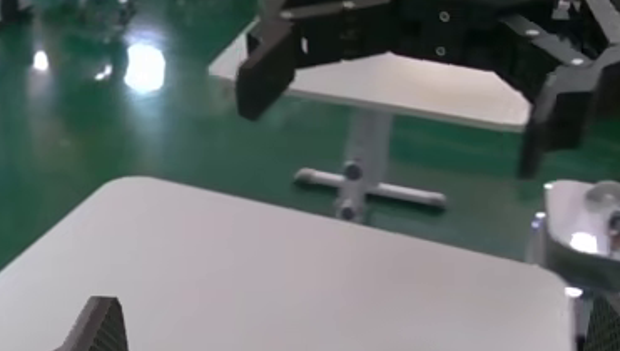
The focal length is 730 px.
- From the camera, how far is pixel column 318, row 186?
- 266 cm.
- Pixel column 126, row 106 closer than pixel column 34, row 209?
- no
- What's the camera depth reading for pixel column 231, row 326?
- It's roughly 73 cm from the lens.
